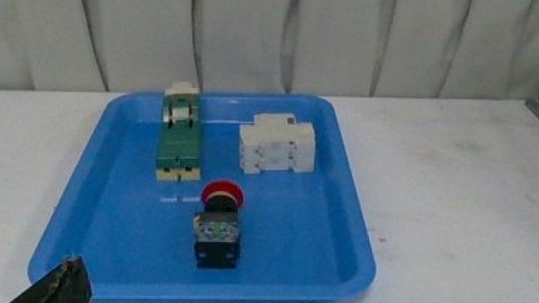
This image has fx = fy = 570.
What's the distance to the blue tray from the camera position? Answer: 526 millimetres
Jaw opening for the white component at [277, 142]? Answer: 77 millimetres
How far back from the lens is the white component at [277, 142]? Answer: 580 millimetres
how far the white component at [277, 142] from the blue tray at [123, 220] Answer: 171 millimetres
